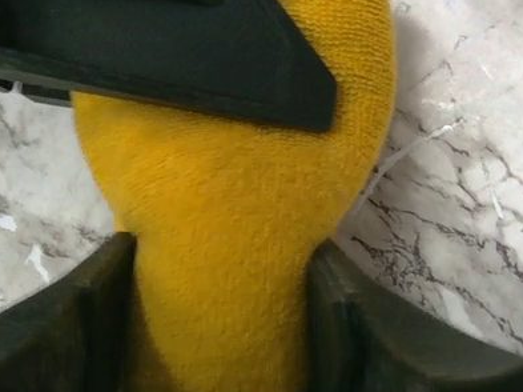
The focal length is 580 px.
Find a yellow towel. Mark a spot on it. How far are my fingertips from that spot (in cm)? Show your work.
Where the fingertips would meet: at (218, 243), depth: about 14.9 cm
Yellow towel: at (230, 194), depth: about 12.1 cm
Forward = object depth - fingertip depth = 12.1 - 14.9 = -2.8 cm
Right of the fingertips: about 0.4 cm
Down from the fingertips: about -1.4 cm
Distance = sqrt(forward^2 + right^2 + down^2) = sqrt((-2.8)^2 + 0.4^2 + (-1.4)^2) = 3.2 cm
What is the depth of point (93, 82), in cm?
11.2
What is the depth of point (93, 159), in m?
0.14
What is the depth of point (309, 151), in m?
0.13
